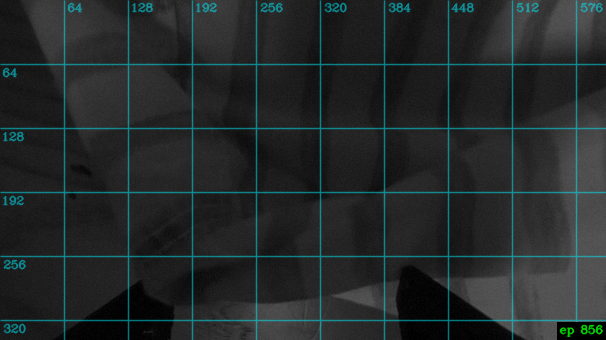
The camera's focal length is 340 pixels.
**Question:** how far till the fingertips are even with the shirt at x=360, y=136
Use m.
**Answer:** 0.023 meters

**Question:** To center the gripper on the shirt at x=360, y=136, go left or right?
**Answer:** Right

